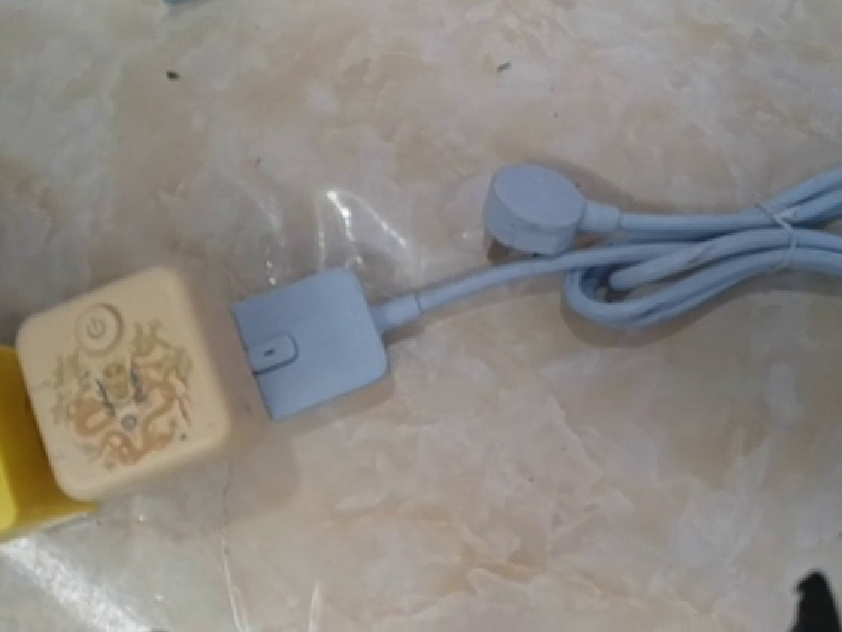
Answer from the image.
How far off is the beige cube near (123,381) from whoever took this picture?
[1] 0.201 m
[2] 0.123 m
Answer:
[1]
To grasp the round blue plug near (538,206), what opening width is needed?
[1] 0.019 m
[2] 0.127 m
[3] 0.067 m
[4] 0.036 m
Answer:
[4]
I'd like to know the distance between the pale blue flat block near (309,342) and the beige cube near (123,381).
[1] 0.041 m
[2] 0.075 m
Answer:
[2]
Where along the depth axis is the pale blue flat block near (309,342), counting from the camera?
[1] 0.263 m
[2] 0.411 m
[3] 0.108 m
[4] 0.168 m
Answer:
[1]
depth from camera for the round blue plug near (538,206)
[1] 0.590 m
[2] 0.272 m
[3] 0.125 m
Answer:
[2]
